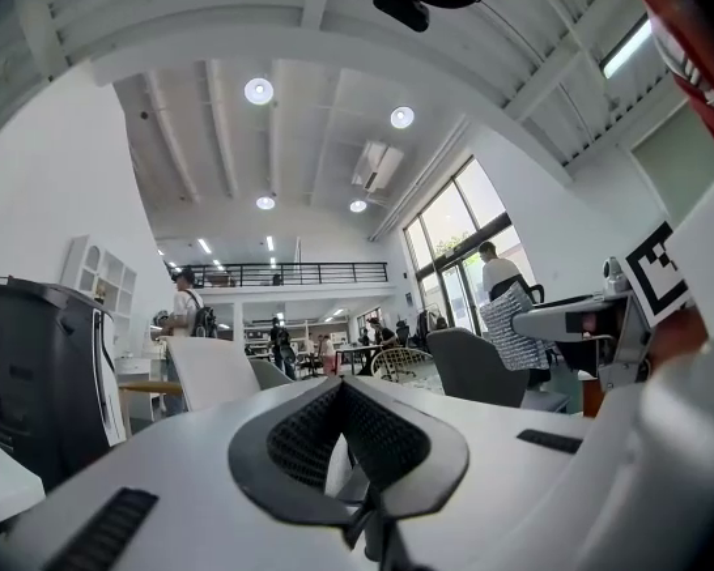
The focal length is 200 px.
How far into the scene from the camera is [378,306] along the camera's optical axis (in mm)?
7054

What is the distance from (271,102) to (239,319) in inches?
208.04

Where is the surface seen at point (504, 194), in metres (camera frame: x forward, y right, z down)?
(2.979, 2.683, -1.618)

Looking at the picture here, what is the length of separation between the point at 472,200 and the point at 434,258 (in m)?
1.796

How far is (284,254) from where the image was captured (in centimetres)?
601.0

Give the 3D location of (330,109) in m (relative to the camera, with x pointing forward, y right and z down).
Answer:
(3.425, -0.508, -3.878)

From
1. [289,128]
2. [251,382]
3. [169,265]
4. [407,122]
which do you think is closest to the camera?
[251,382]

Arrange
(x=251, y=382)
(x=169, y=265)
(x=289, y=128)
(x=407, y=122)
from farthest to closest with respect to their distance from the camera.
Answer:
1. (x=169, y=265)
2. (x=289, y=128)
3. (x=407, y=122)
4. (x=251, y=382)

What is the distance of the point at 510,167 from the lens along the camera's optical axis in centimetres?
273.3

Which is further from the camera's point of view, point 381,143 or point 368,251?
point 368,251

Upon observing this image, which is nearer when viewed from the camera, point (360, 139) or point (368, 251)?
point (360, 139)

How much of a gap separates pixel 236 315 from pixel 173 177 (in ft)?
14.453

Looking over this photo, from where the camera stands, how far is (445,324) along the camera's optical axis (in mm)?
4743

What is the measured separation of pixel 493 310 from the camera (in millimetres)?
223

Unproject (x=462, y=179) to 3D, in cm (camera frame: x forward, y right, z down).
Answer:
(402.2, 248.1, -242.6)

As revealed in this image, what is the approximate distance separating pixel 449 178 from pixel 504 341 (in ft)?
17.062

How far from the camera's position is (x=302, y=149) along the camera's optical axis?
4.328m

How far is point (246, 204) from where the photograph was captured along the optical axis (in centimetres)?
532.3

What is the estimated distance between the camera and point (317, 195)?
5680 mm

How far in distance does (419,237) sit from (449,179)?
6.069 feet

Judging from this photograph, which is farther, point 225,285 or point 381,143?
point 225,285

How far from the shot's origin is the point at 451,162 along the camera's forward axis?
3.792 meters

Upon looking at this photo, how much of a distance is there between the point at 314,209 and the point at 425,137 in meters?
3.845
